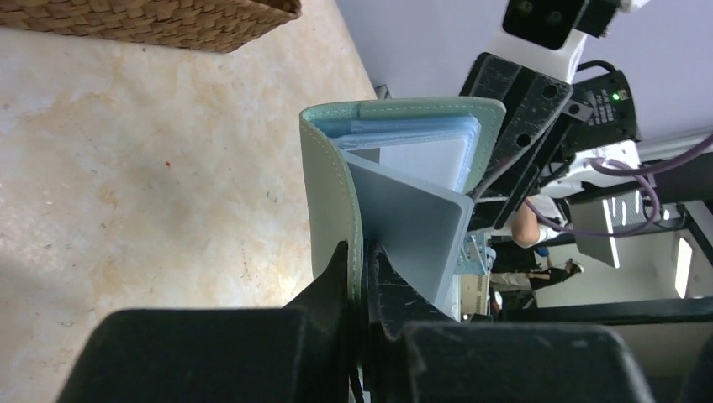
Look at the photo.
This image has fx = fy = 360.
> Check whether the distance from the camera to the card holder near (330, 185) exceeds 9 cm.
yes
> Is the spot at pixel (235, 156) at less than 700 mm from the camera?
yes
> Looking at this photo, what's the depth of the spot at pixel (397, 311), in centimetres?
about 8.3 cm
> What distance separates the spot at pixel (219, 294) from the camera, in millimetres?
about 273 mm
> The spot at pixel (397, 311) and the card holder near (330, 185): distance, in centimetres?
about 5.9 cm
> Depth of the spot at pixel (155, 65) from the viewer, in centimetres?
about 25.8 cm
